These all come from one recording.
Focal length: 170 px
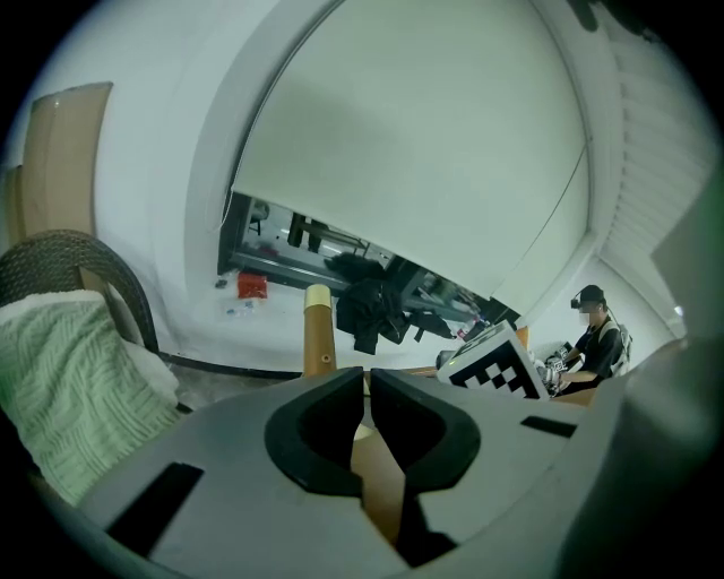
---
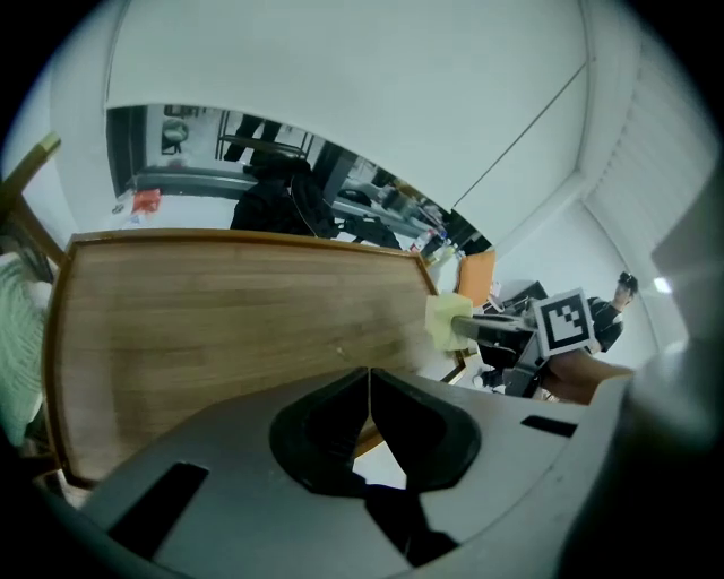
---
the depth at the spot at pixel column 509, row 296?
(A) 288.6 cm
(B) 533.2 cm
A
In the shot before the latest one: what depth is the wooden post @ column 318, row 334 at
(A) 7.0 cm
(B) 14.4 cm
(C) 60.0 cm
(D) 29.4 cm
B
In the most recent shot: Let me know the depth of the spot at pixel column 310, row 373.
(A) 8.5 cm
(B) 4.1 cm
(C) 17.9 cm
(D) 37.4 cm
C
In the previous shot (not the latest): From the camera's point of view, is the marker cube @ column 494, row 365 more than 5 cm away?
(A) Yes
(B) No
A
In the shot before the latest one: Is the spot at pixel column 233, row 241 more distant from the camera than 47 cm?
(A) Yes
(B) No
A
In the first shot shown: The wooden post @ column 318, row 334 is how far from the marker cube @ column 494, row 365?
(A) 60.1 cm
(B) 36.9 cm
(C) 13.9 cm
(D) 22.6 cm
C
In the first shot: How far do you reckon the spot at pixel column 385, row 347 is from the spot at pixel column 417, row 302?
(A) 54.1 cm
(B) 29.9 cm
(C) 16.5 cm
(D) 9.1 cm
A
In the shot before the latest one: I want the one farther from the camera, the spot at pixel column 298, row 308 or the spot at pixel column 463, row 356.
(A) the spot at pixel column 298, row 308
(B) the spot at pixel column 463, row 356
A
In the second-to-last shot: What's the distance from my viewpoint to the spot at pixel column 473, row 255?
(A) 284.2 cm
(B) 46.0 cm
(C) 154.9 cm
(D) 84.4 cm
D
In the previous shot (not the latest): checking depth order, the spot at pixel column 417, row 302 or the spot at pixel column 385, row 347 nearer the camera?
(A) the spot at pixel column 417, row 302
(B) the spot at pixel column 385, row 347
B
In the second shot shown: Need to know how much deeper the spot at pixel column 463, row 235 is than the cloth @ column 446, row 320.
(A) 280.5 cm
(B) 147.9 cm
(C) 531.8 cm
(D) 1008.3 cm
B
